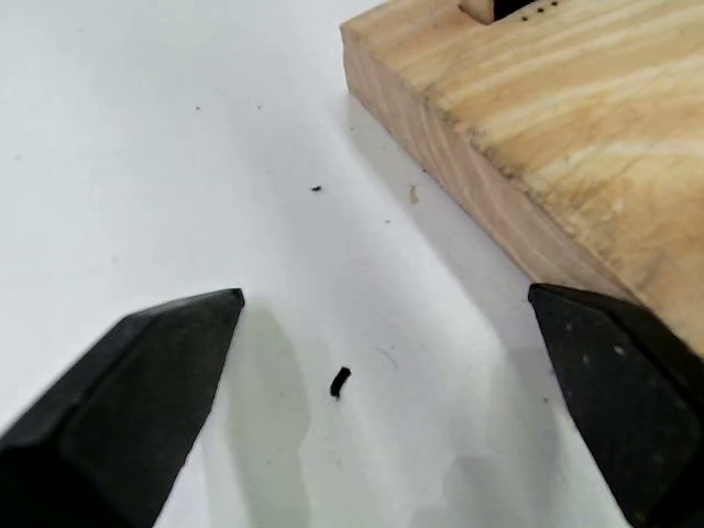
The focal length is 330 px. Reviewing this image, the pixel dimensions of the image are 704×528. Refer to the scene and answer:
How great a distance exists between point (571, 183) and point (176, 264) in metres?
0.117

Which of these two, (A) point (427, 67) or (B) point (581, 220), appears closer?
(B) point (581, 220)

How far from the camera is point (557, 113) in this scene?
0.090 meters

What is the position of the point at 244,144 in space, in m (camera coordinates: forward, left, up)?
(0.132, 0.049, 0.054)

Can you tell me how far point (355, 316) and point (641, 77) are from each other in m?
0.104

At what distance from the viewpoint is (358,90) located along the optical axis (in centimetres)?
13.9

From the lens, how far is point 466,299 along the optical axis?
4.12 inches

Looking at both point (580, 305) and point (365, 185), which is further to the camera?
point (365, 185)

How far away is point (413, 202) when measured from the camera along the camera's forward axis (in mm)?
121

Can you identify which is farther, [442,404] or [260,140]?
[260,140]

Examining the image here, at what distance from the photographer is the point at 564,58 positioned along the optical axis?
0.098m

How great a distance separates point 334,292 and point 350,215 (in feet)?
0.101

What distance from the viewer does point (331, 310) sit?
0.338ft

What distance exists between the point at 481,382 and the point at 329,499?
0.164 feet

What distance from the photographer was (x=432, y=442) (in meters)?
0.087

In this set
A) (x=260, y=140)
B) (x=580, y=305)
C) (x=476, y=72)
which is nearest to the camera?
(x=580, y=305)

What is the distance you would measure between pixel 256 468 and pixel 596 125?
125 millimetres

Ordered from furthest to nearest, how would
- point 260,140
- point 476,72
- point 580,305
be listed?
point 260,140 → point 476,72 → point 580,305

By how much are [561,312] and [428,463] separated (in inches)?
1.97

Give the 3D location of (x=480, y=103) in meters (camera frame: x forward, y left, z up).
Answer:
(0.094, -0.032, 0.050)

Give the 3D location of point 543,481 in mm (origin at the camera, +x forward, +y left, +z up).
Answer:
(84, -44, -50)

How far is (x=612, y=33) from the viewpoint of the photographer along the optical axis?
99 millimetres

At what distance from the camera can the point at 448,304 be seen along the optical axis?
0.341ft
